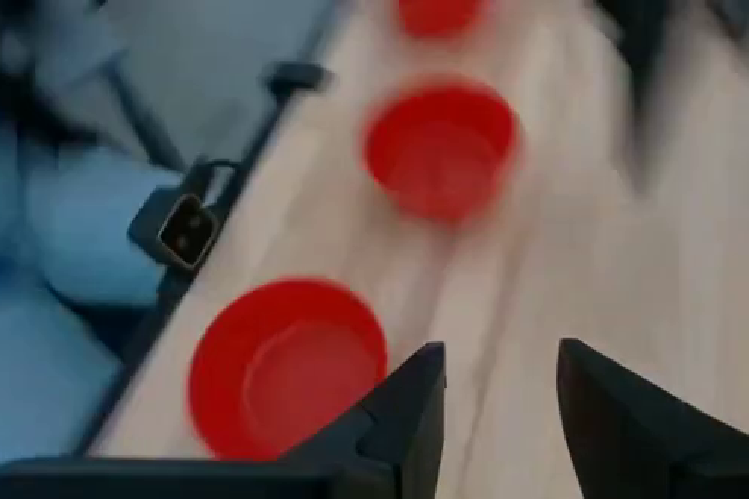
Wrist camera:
fingers-to-red bowls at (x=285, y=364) vertical offset, gripper frame (cm; use signs: + is up) = -11.5
the red bowls forward offset from the fingertips along the tool axis (cm) = 18.9
the red bowls lateral side vs the fingertips = left
